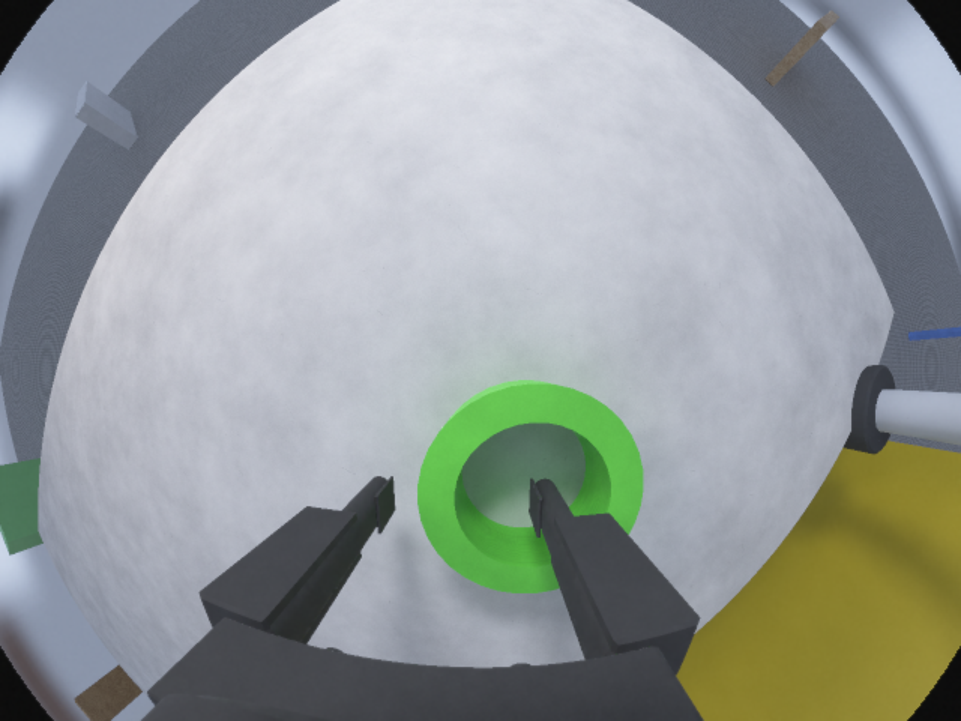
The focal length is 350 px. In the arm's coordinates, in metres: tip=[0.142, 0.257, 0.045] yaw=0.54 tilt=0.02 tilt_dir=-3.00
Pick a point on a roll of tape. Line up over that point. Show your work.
Roll of tape: at (518, 547)
Where the gripper would land: (466, 473)
Gap right in the image ≈ 0.030 m
Gap up in the image ≈ -0.037 m
Image right, in the arm's axes = (cos(yaw), sin(yaw)) = (cos(0.54), sin(0.54)) = (0.858, 0.514)
Image up, in the arm's axes = (-sin(yaw), cos(yaw)) = (-0.514, 0.858)
Move = gap right × image right + gap up × image up = 0.030 × (0.858, 0.514) + (-0.037) × (-0.514, 0.858) = (0.045, -0.016) m
Target = tip + move = (0.142, 0.257) + (0.045, -0.016) = (0.187, 0.241) m
Length of the move = √(0.045² + (-0.016)²) = 0.048 m
Lined up before moving (within 0.02 m)? 0.048 ≥ 0.02, so no
